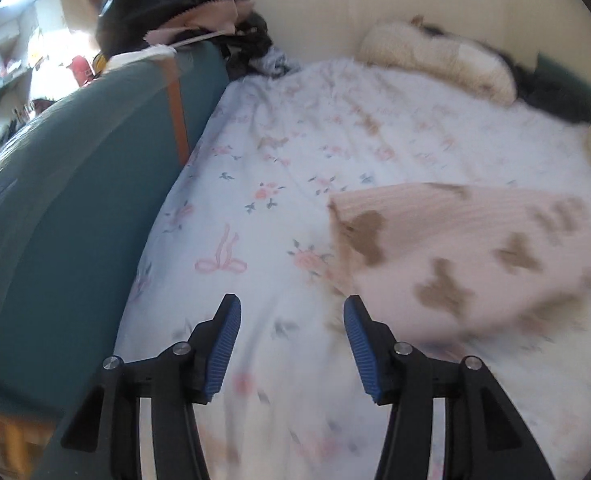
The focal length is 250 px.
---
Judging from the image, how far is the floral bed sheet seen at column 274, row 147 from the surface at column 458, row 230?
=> 0.288 m
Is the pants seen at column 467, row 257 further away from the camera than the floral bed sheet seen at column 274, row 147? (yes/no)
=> no
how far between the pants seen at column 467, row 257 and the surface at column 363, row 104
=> 0.443 m
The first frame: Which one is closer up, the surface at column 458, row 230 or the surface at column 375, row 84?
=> the surface at column 458, row 230
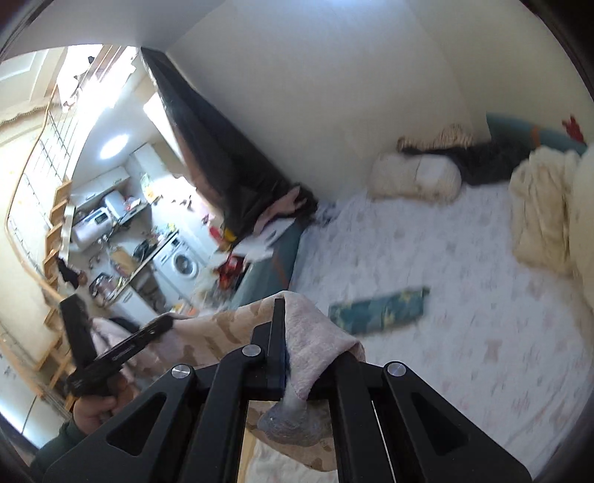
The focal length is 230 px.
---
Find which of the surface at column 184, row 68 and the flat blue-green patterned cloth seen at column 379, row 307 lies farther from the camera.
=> the surface at column 184, row 68
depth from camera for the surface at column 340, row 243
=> 1.069 m
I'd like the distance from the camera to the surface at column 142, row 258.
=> 2.413 m
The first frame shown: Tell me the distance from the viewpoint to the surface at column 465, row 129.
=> 0.366 m
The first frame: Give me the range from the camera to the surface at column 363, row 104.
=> 0.463 m
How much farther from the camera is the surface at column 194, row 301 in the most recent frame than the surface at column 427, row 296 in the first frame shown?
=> 0.950 m
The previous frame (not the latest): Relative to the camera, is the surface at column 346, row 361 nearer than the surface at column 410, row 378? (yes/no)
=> no
